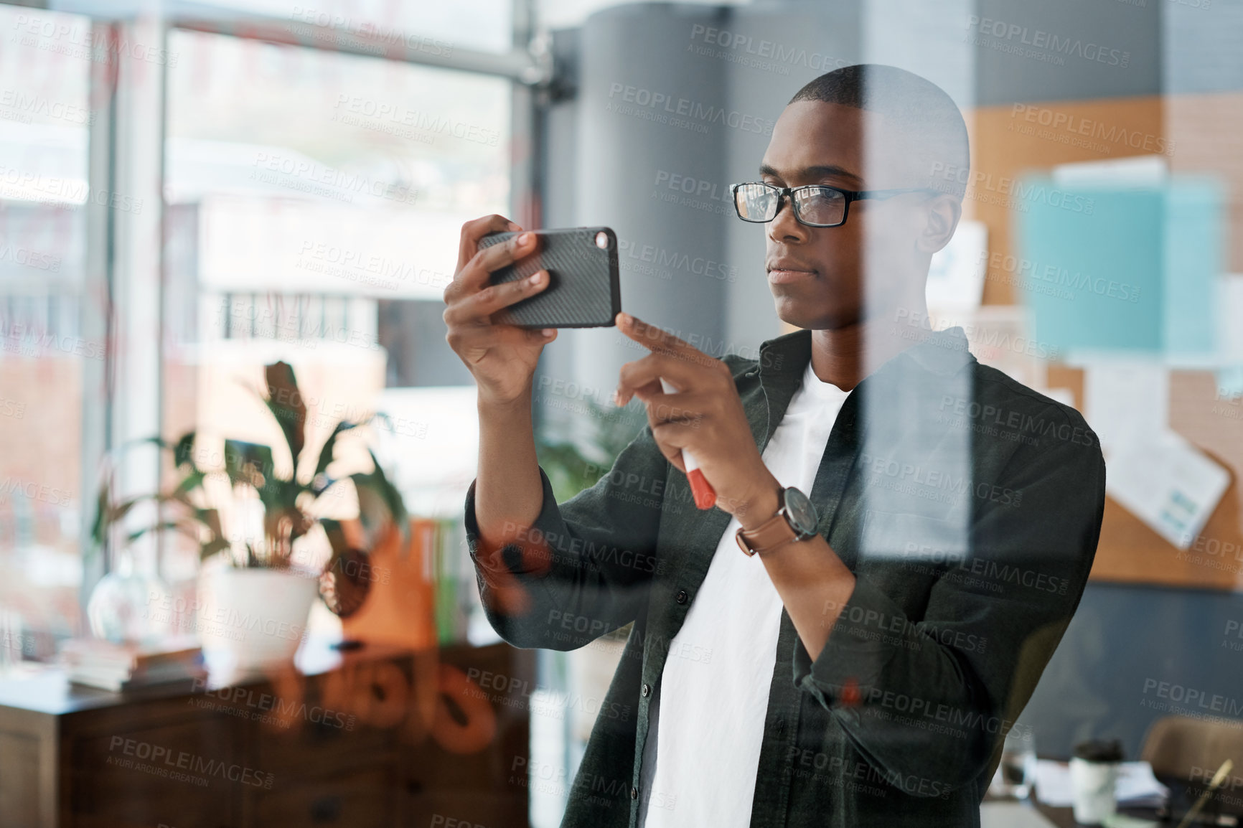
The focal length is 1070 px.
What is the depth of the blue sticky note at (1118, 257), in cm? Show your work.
Opposite edges: (1019, 268), (1221, 268)
Physical size: about 26.0 cm
Size in the image = 1221 - 1019 = 202 px
Depth = focal length * physical size / size in the image = 1070 * 26.0 / 202 = 137.7 cm
